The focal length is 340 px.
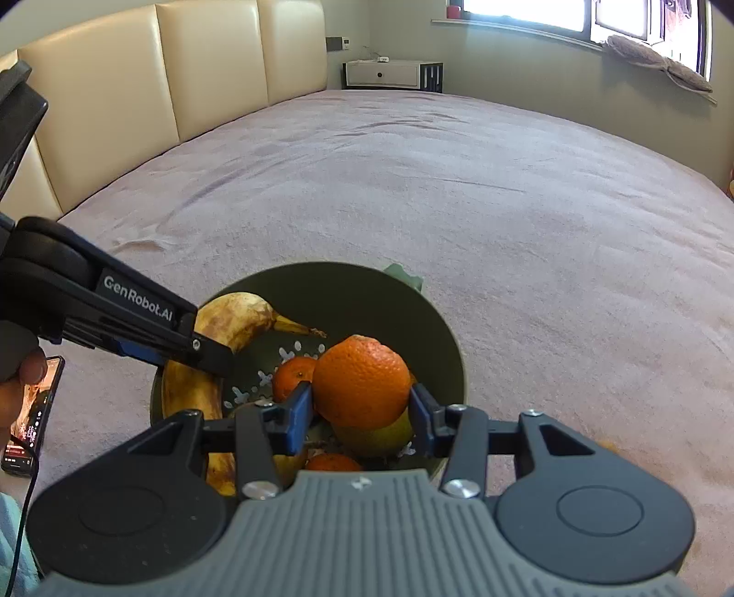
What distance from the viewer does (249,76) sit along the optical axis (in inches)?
40.27

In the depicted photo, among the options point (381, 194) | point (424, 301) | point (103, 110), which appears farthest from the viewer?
point (103, 110)

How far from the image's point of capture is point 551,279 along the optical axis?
1.122 feet

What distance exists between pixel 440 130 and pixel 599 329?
68.9cm

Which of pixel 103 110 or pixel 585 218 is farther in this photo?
pixel 103 110

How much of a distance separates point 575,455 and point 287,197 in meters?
0.53

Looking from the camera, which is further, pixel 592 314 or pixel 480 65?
pixel 480 65

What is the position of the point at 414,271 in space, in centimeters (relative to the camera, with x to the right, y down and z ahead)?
(5.6, -4.1, 36.4)

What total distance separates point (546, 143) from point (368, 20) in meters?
1.73

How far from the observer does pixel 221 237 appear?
0.44 metres

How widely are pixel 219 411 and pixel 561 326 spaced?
29.9 cm

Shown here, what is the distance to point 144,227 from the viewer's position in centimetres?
49.5

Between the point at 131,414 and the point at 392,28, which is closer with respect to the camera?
the point at 131,414

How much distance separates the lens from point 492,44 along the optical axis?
144.7cm

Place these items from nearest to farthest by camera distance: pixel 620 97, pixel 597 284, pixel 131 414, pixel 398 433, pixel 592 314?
pixel 398 433 → pixel 131 414 → pixel 592 314 → pixel 597 284 → pixel 620 97

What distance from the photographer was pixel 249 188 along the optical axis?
56.0cm

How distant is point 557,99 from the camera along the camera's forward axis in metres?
1.48

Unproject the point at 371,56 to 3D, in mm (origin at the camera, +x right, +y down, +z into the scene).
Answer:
(65, -1642, 1797)

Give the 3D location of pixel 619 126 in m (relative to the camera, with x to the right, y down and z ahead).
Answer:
(1.491, -1.062, 1.353)

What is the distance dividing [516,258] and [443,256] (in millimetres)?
89

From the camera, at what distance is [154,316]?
0.351ft

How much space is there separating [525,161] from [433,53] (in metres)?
1.61

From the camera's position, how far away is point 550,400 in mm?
239
